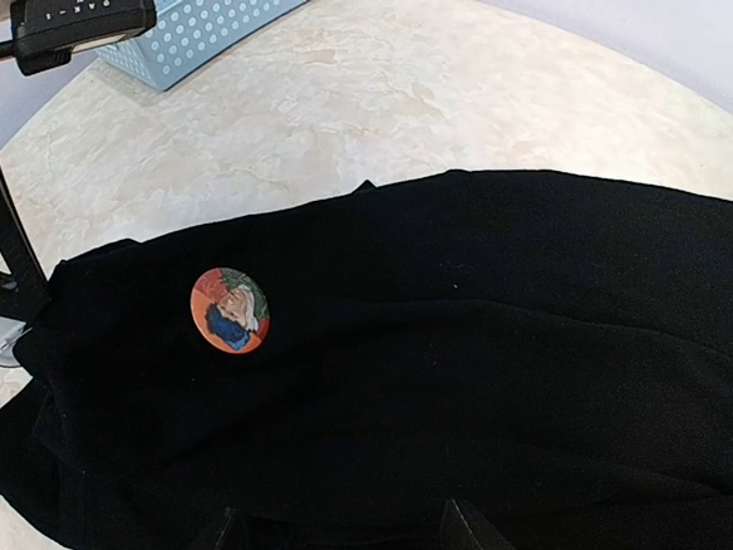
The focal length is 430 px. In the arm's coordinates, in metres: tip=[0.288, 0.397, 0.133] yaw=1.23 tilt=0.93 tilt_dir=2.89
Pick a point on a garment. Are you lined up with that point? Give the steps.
Garment: pixel (500, 339)
Spot straight below the gripper: (362, 516)
Offset right in the picture ≈ 0.075 m
Offset up in the picture ≈ 0.082 m
Picture right, in the arm's axes = (cos(yaw), sin(yaw)) = (cos(1.23), sin(1.23)) = (0.334, 0.942)
Picture up, in the arm's axes = (-sin(yaw), cos(yaw)) = (-0.942, 0.334)
Move = offset right × picture right + offset up × picture up = 0.075 × (0.334, 0.942) + 0.082 × (-0.942, 0.334) = (-0.052, 0.098) m
Goal = tip + move = (0.288, 0.397) + (-0.052, 0.098) = (0.236, 0.495) m
Distance to move = √((-0.052)² + 0.098²) = 0.111 m
Lined up (within 0.02 m)? 0.111 ≥ 0.02, so no
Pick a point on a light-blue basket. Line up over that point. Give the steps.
Light-blue basket: pixel (193, 30)
Spot straight below the gripper: (362, 516)
Offset right in the picture ≈ -0.140 m
Offset up in the picture ≈ 0.400 m
Picture right, in the arm's axes = (cos(yaw), sin(yaw)) = (cos(1.23), sin(1.23)) = (0.334, 0.942)
Picture up, in the arm's axes = (-sin(yaw), cos(yaw)) = (-0.942, 0.334)
Move = offset right × picture right + offset up × picture up = -0.140 × (0.334, 0.942) + 0.400 × (-0.942, 0.334) = (-0.424, 0.002) m
Goal = tip + move = (0.288, 0.397) + (-0.424, 0.002) = (-0.136, 0.399) m
Distance to move = √((-0.424)² + 0.002²) = 0.424 m
Lined up before moving (within 0.02 m)? 0.424 ≥ 0.02, so no
